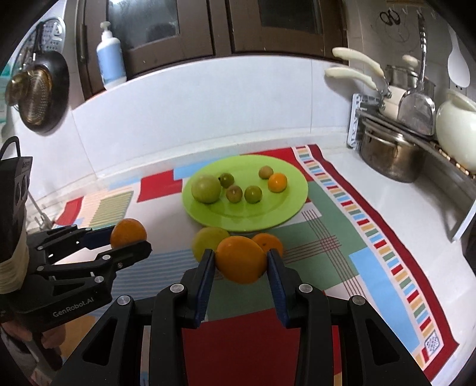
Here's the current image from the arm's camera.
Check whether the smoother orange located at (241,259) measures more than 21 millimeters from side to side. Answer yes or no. Yes.
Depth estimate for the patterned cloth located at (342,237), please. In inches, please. Approx. 9.1 inches.
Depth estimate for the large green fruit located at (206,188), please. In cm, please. Approx. 28.6 centimeters.
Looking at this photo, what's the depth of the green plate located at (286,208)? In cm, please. Approx. 27.0 centimeters.
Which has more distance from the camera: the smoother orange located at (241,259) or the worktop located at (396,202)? The worktop.
